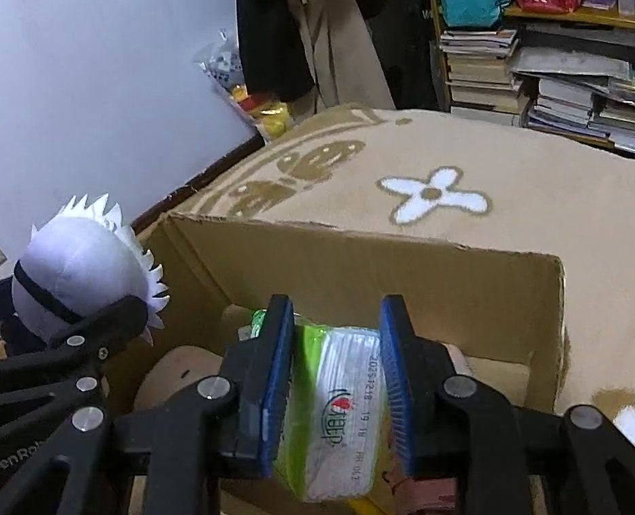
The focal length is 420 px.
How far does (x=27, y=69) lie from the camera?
824 millimetres

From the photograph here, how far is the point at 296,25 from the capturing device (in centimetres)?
98.1

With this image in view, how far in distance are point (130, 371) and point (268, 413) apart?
22.6cm

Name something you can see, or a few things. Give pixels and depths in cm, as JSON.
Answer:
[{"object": "green tissue pack", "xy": [331, 401], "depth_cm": 10.3}]

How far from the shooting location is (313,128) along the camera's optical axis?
1.979ft

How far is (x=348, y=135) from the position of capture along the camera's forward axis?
0.549 metres

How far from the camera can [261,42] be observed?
3.249ft

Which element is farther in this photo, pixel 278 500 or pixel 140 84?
pixel 140 84

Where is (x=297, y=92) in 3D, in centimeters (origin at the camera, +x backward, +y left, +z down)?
(-110.3, 5.9, -45.6)

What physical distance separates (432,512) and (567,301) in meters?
0.205

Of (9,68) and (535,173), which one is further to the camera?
(9,68)

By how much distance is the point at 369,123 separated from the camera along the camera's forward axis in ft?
1.839

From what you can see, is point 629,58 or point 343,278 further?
point 629,58

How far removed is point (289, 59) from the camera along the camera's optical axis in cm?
103.2

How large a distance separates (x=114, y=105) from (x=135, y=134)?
11.5 cm

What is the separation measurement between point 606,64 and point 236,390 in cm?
108.7

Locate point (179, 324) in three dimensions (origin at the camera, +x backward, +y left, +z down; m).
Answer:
(-0.302, 0.103, 0.052)

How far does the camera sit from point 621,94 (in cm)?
75.8
